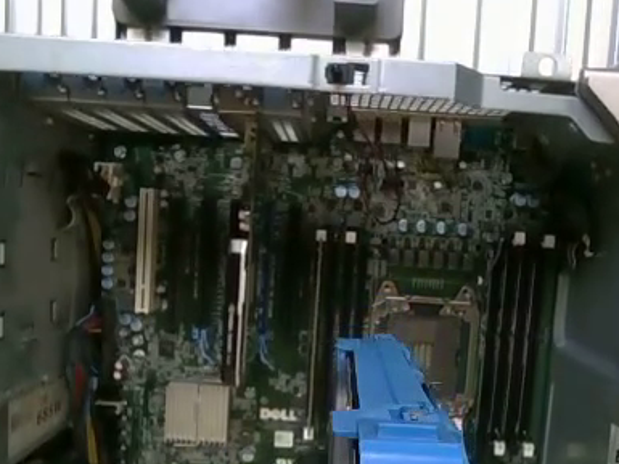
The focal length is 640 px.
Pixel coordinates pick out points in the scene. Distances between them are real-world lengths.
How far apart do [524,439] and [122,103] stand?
13.67 inches

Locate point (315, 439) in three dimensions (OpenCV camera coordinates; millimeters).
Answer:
(5, 149, 448)

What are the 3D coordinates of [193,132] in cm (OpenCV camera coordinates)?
(-7.6, -6.5, 43.2)

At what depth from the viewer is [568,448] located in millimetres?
403

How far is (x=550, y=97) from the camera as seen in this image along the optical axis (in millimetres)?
311

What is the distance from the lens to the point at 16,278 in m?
0.35

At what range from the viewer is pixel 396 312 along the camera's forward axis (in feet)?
1.46

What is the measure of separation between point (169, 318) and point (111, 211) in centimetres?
8.5

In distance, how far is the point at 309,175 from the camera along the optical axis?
17.77 inches

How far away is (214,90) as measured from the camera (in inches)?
13.00

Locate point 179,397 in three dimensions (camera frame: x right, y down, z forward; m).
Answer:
(-0.093, 0.118, 0.449)

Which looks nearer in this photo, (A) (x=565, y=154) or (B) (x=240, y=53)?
(B) (x=240, y=53)

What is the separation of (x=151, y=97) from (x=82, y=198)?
11.7cm

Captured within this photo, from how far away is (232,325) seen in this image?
1.248ft

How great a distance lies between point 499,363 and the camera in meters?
0.45

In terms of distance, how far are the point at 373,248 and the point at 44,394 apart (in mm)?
235

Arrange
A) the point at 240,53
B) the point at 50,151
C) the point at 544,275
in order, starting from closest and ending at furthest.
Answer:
the point at 240,53 → the point at 50,151 → the point at 544,275

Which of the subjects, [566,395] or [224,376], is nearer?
[224,376]

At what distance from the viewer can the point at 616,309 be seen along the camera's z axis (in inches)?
13.87

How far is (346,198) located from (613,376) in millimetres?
206

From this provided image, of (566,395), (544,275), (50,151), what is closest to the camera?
(50,151)

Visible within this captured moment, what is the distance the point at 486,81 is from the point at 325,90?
0.259 ft

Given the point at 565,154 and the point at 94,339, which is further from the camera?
the point at 94,339
